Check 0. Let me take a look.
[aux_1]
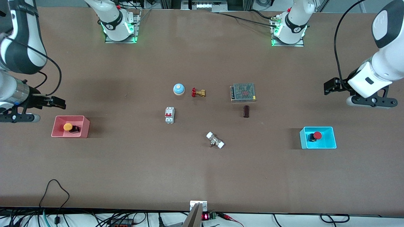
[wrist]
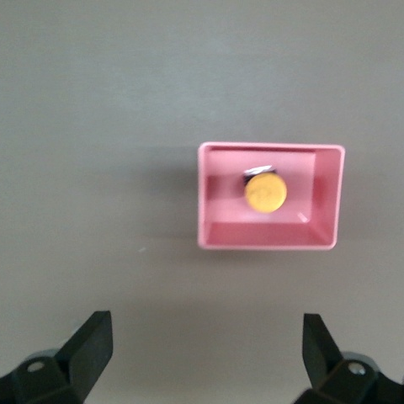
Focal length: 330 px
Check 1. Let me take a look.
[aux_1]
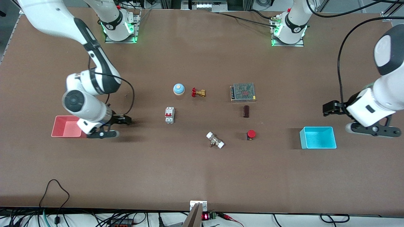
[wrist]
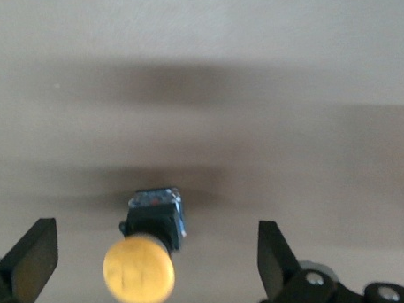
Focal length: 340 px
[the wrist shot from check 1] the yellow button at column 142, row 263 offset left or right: Left: 10 mm
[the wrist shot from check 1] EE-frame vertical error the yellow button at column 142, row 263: Down: 23 mm
